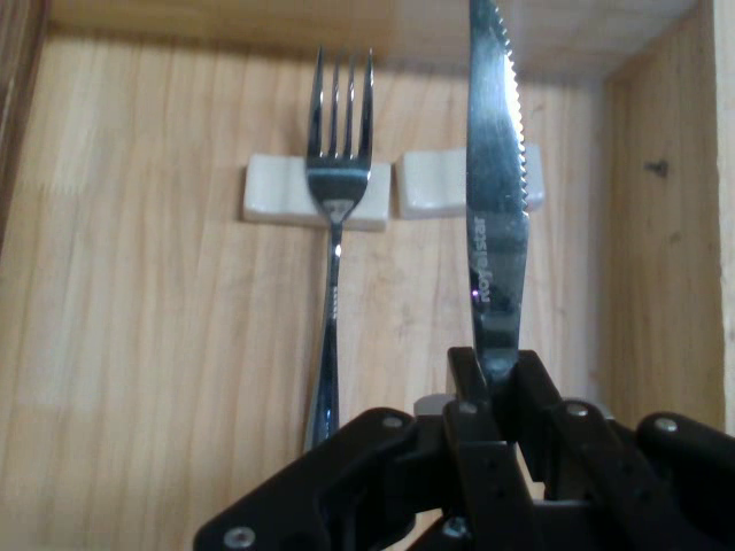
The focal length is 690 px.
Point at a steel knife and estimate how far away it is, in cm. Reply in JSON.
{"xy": [494, 195], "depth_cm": 17.3}
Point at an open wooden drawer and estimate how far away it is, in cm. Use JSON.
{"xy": [137, 297], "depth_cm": 35.0}
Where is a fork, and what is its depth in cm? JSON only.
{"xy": [333, 218], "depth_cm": 34.6}
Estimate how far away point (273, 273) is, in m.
0.35
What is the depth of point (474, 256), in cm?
17.6
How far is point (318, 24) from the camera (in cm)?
36.0
